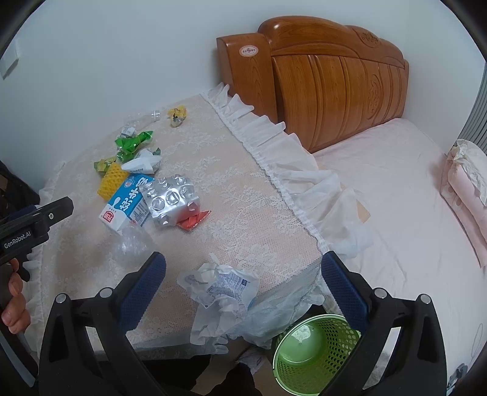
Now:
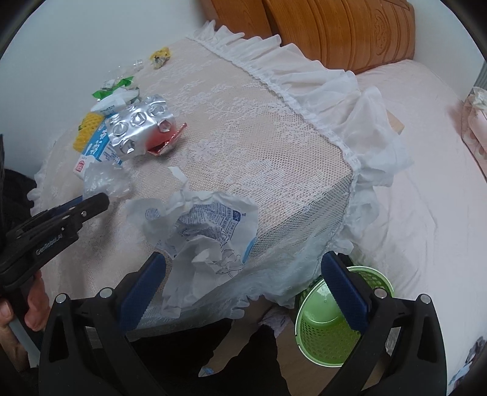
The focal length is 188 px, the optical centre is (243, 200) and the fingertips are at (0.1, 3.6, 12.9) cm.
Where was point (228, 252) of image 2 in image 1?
[241, 306]
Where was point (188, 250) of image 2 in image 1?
[214, 303]
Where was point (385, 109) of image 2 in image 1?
[356, 203]
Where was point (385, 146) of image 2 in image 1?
[349, 238]
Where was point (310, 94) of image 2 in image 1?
[302, 195]
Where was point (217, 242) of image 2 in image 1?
[236, 299]
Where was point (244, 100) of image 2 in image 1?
[251, 190]
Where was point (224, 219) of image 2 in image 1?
[236, 283]
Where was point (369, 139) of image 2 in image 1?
[339, 233]
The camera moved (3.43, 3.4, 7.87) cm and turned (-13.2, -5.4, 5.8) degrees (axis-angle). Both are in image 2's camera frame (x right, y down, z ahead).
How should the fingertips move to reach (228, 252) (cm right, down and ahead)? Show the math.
In image 1: (241, 306)
Lens distortion: noticeable, but triangulation still works here
With the camera's turn undone = (241, 306) rotated by (13.2, 5.4, -5.8) degrees = (266, 254)
Parallax in x = 266 - 228 = 38 px
Pixels from centre = 266 - 243 = 23 px
Depth = (focal length · move right - pixels from centre · move ahead) / parallax = (188 · 3.43 - 23 · 7.87) / 38 = (644.84 - 181.01) / 38 = 463.83 / 38 = 12.2 cm
Right of the camera = (x - centre x) · depth / focal length = (228 - 243) · 12.2 / 188 = -1.0 cm
Down from the camera = (y - centre y) · depth / focal length = (252 - 200) · 12.2 / 188 = 3.4 cm
Offset = (right, down, depth) - fingertips = (-1.0, 3.4, 12.2) - (0.1, 3.6, 12.9) = (-1.1, -0.2, -0.7) cm
Would closing now pinch that exact spot? yes
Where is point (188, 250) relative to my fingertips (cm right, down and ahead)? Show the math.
In image 1: (214, 303)
Lens distortion: noticeable, but triangulation still works here
With the camera's turn undone = (214, 303) rotated by (13.2, 5.4, -5.8) degrees = (241, 253)
Parallax in x = 241 - 188 = 53 px
Pixels from centre = 241 - 243 = -2 px
Depth = (focal length · move right - pixels from centre · move ahead) / parallax = (188 · 3.43 - (-2) · 7.87) / 53 = (644.84 - (-15.74)) / 53 = 660.58 / 53 = 12.5 cm
Right of the camera ≈ -3.8 cm
Down from the camera ≈ 3.5 cm
Offset = (right, down, depth) - fingertips = (-3.8, 3.5, 12.5) - (0.1, 3.6, 12.9) = (-3.9, -0.1, -0.4) cm
Would closing now pinch that exact spot? maybe
